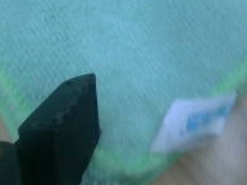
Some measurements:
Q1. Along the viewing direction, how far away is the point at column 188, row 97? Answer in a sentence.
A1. From the lens, the point at column 188, row 97 is about 107 mm away.

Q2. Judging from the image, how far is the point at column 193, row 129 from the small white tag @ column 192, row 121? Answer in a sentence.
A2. The point at column 193, row 129 and the small white tag @ column 192, row 121 are 3 mm apart.

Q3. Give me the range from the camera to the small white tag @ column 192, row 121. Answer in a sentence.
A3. Seen from the camera, the small white tag @ column 192, row 121 lies at a depth of 103 mm.

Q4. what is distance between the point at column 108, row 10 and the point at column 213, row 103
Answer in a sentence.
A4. Measured in 3D, the distance from the point at column 108, row 10 to the point at column 213, row 103 is 58 mm.

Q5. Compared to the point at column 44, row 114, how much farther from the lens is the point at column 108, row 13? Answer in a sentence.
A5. Taking the point at column 44, row 114 as the reference, the point at column 108, row 13 is farther away by 44 mm.

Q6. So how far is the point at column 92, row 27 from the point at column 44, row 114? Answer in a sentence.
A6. distance from the point at column 92, row 27 to the point at column 44, row 114 is roughly 52 mm

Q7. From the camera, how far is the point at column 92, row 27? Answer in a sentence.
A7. From where the picture was taken, the point at column 92, row 27 is about 112 mm away.

